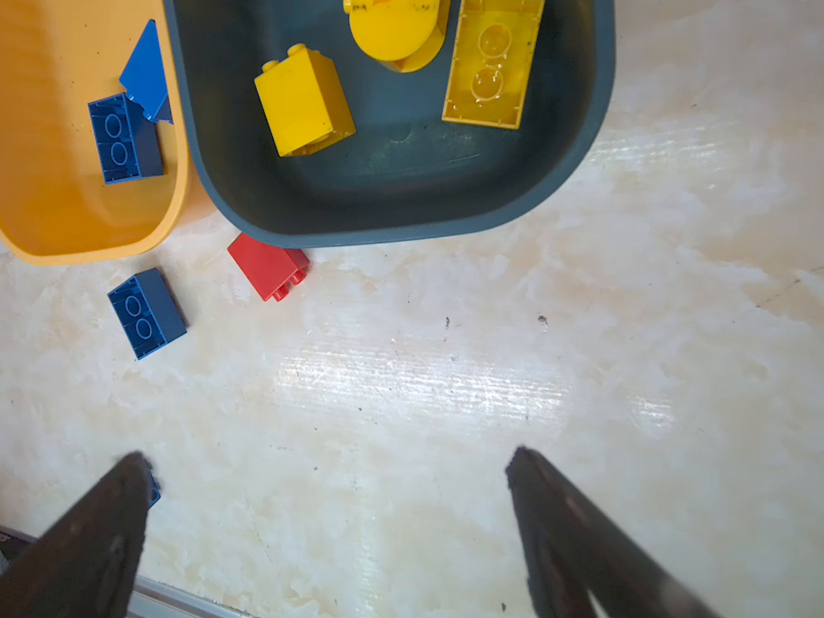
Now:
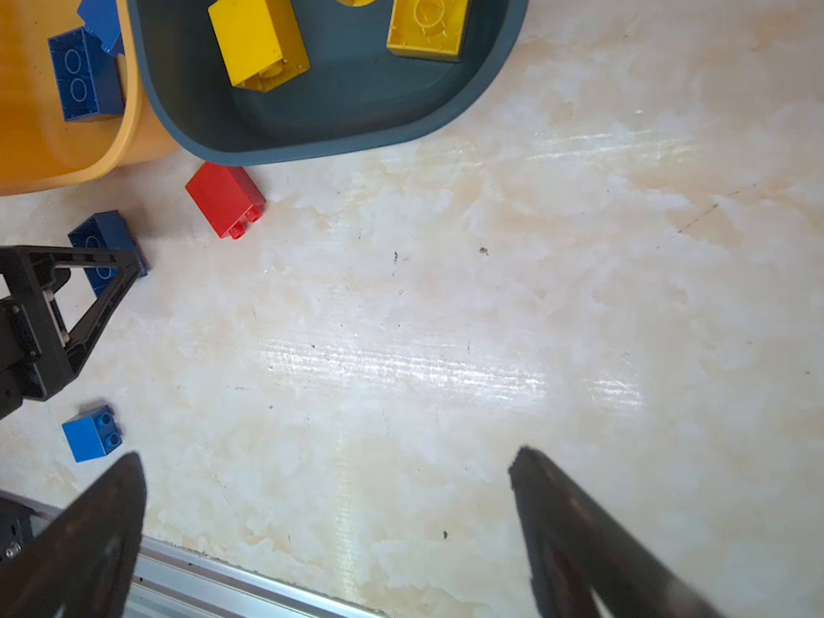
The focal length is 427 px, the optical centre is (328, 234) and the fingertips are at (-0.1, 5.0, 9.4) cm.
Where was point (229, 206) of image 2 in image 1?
[273, 270]
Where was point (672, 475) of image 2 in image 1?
[752, 557]
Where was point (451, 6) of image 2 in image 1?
[511, 78]
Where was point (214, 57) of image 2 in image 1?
[261, 128]
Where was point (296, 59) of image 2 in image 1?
[344, 127]
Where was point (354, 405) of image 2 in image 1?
[405, 470]
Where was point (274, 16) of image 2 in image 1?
[323, 88]
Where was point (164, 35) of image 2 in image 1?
[210, 105]
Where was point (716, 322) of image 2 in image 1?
[800, 401]
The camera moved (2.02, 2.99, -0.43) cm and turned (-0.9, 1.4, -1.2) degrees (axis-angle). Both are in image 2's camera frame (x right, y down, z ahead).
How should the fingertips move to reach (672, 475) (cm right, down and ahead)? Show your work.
In image 1: (752, 557)
Lens distortion: small
Without the rotation = (752, 557) rotated by (0.9, -1.4, 1.2) degrees = (721, 548)
Shift in y = 548 - 475 = 73 px
Pixels from centre = 548 - 234 = 314 px
Depth = (focal length * move down - pixels from centre * move ahead) / shift = (427 * 2.99 - 314 * (-0.43)) / 73 = (1276.73 - (-135.02)) / 73 = 1411.75 / 73 = 19.3 cm
Right of the camera: about 15.5 cm
Down from the camera: about 10.2 cm
From the fingertips = (right, down, depth) - fingertips = (15.5, 10.2, 19.3) - (-0.1, 5.0, 9.4) = (15.6, 5.2, 9.9) cm
Would closing now pinch that exact spot? no
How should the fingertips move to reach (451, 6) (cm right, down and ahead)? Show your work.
In image 1: (511, 78)
Lens distortion: small
Without the rotation = (511, 78) rotated by (0.9, -1.4, 1.2) degrees = (503, 76)
Shift in y = 76 - 6 = 70 px
Pixels from centre = 76 - 234 = -158 px
Depth = (focal length * move down - pixels from centre * move ahead) / shift = (427 * 2.99 - (-158) * (-0.43)) / 70 = (1276.73 - 67.94) / 70 = 1208.79 / 70 = 17.3 cm
Right of the camera: about 5.0 cm
Down from the camera: about -8.7 cm
From the fingertips = (right, down, depth) - fingertips = (5.0, -8.7, 17.3) - (-0.1, 5.0, 9.4) = (5.1, -13.7, 7.9) cm
Would closing now pinch that exact spot? no
